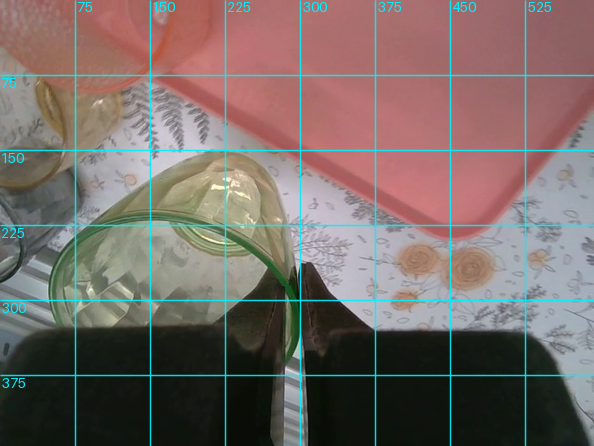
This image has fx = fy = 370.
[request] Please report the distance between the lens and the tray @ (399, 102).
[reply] approx. 0.235 m
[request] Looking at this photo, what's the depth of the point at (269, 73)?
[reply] approx. 0.231 m
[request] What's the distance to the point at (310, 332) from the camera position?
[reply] approx. 0.077 m
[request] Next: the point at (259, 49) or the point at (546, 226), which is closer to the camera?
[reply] the point at (259, 49)
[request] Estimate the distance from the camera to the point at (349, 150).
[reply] approx. 0.249 m
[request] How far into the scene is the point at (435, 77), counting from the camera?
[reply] approx. 0.228 m
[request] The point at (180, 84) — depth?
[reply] approx. 0.235 m
